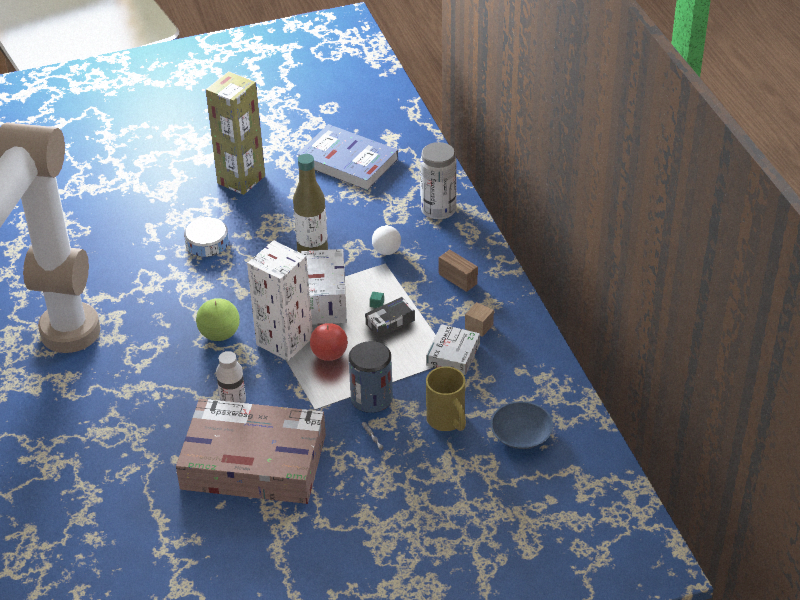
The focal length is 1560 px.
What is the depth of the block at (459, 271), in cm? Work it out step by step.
Physical size ≈ 8.5 cm
Endpoints: (439, 259), (477, 282)
Size in the image = √((477 − 439)² + (282 − 259)²) = 44 px
Distance = focal length × physical size ÷ size in the image = 1560 × 8.5 ÷ 44 = 301.4 cm
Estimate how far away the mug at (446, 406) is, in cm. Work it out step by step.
Physical size ≈ 11.0 cm
Endpoints: (446, 366), (446, 430)
Size in the image = 430 − 366 = 64 px
Distance = focal length × physical size ÷ size in the image = 1560 × 11.0 ÷ 64 = 268.1 cm
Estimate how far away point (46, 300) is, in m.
2.803
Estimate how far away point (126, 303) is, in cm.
294.4
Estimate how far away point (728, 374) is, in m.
2.686
